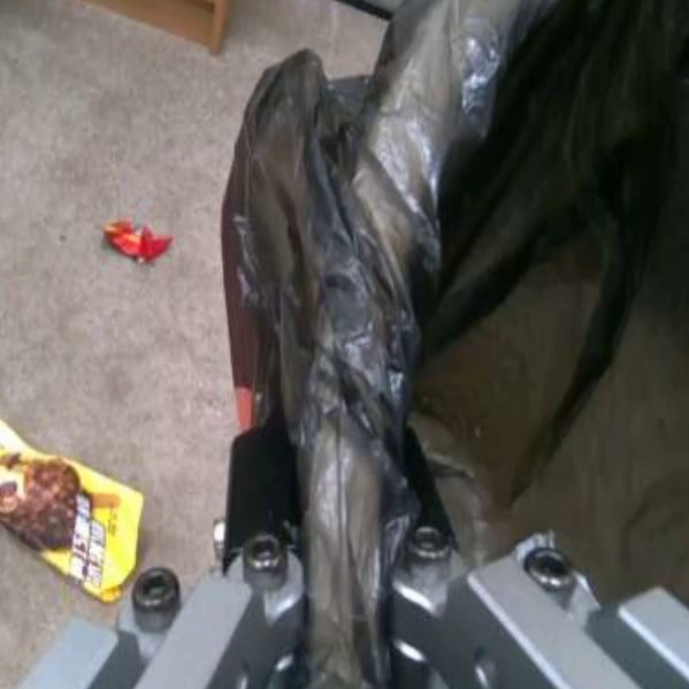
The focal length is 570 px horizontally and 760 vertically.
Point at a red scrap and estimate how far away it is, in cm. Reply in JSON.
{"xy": [138, 240], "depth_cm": 62.9}
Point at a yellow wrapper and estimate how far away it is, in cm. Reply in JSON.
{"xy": [17, 489], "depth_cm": 43.6}
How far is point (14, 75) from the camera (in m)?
0.723
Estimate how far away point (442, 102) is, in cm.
12.8
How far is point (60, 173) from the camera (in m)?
0.653
